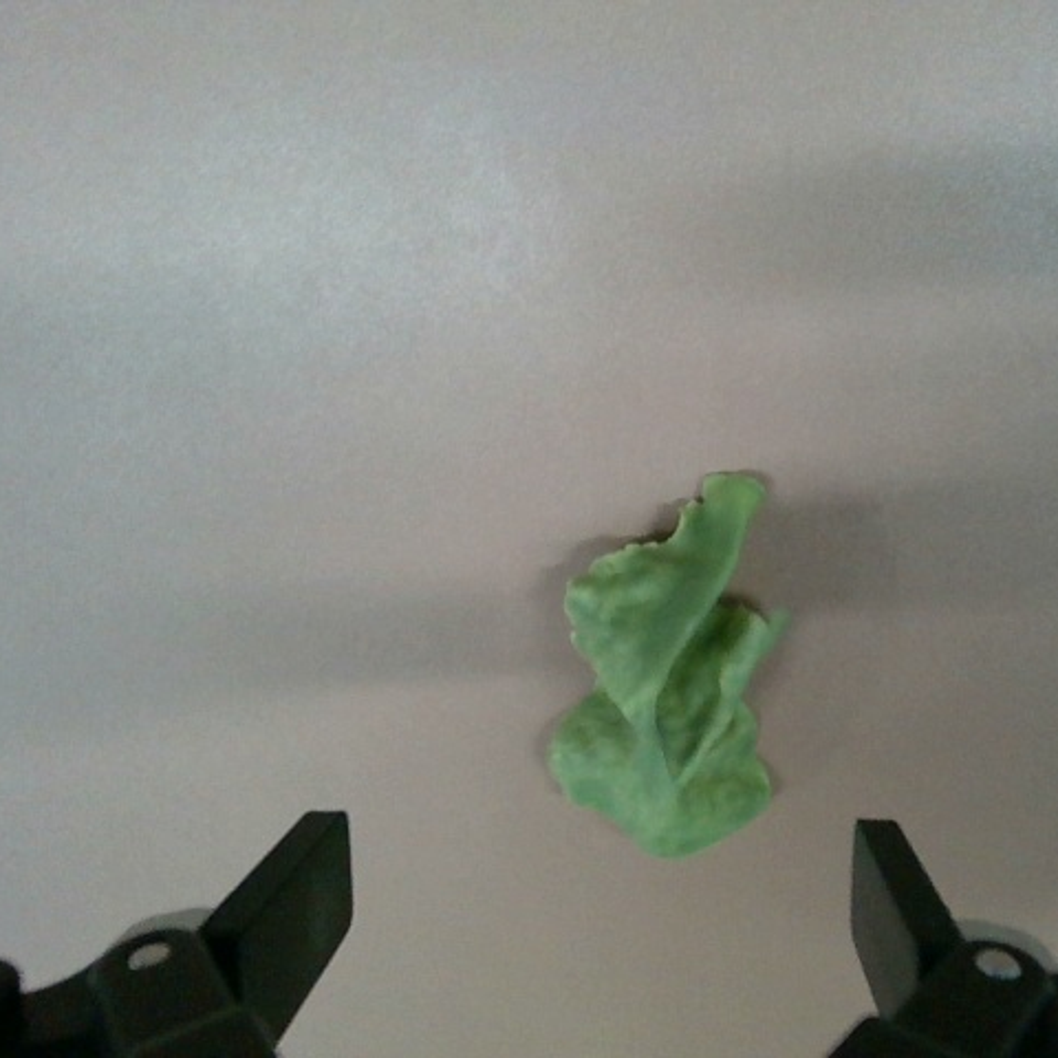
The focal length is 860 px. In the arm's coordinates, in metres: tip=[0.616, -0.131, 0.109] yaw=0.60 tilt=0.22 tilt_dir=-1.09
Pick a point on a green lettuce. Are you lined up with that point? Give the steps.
Green lettuce: at (657, 748)
Spot straight below the gripper: (627, 677)
Offset right in the picture ≈ 0.009 m
Offset up in the picture ≈ -0.021 m
Picture right, in the arm's axes = (cos(yaw), sin(yaw)) = (cos(0.60), sin(0.60)) = (0.825, 0.565)
Picture up, in the arm's axes = (-sin(yaw), cos(yaw)) = (-0.565, 0.825)
Move = offset right × picture right + offset up × picture up = 0.009 × (0.825, 0.565) + (-0.021) × (-0.565, 0.825) = (0.019, -0.012) m
Goal = tip + move = (0.616, -0.131) + (0.019, -0.012) = (0.635, -0.143) m
Length of the move = √(0.019² + (-0.012)²) = 0.022 m
Lined up (within 0.02 m)? 0.022 ≥ 0.02, so no
